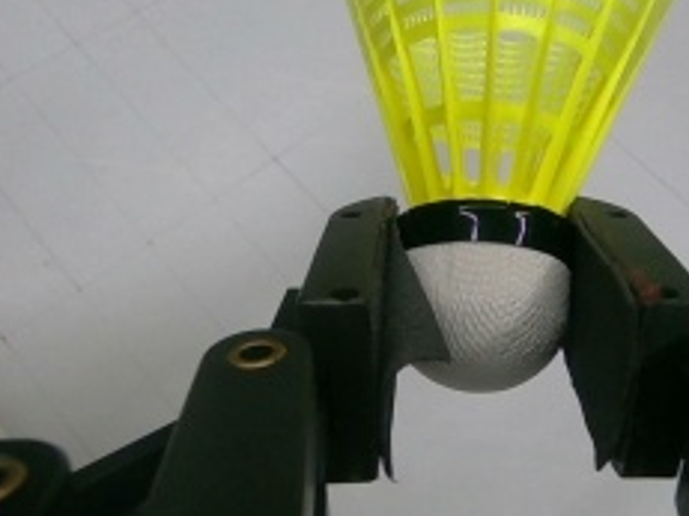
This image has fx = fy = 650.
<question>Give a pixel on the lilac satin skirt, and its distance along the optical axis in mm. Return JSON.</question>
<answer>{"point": null, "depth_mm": null}</answer>
